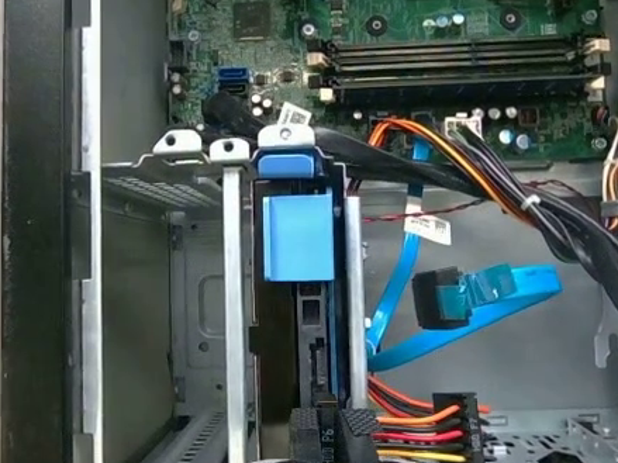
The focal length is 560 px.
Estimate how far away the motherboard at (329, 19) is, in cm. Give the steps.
Actual span ≈ 24.3 cm
Edge pixels: (171, 19), (601, 19)
Apparent span = 601 - 171 = 430 px
Distance = focal length * actual span / apparent span = 560 * 24.3 / 430 = 31.6 cm
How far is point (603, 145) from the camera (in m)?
0.301
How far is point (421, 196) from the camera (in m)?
0.294
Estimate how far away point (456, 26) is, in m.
0.311
